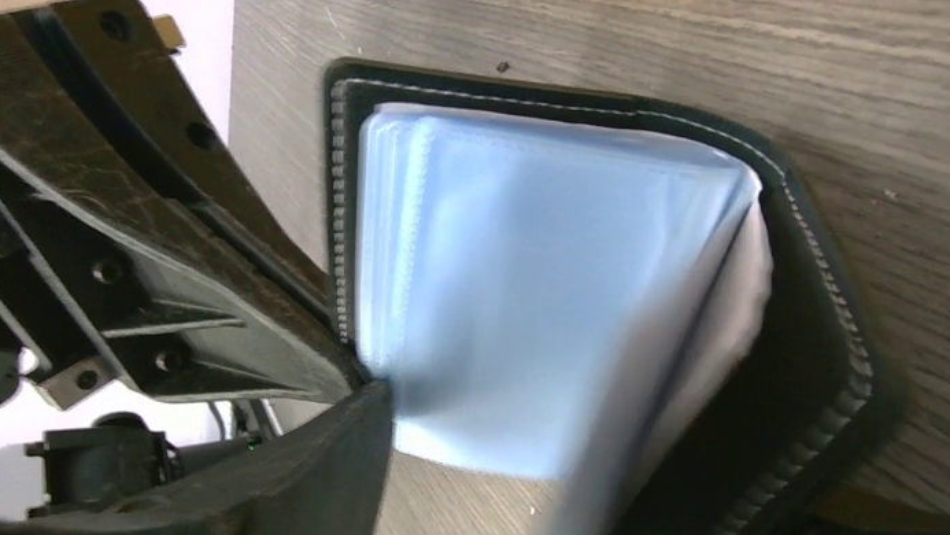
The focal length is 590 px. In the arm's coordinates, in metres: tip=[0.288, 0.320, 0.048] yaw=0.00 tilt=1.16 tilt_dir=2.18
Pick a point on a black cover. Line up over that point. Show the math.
Black cover: pixel (706, 530)
Where the gripper would land: (521, 396)
Offset right in the picture ~ 0.061 m
Offset up in the picture ~ -0.014 m
Picture right, in the arm's axes = (cos(yaw), sin(yaw)) = (cos(0.00), sin(0.00)) = (1.000, 0.000)
Picture up, in the arm's axes = (-sin(yaw), cos(yaw)) = (0.000, 1.000)
Move = offset right * picture right + offset up * picture up = 0.061 * (1.000, 0.000) + (-0.014) * (0.000, 1.000) = (0.061, -0.014) m
Goal = tip + move = (0.288, 0.320) + (0.061, -0.014) = (0.349, 0.306) m
Length of the move = sqrt(0.061**2 + (-0.014)**2) = 0.063 m
Lined up before the move (within 0.02 m)? 0.063 >= 0.02, so no
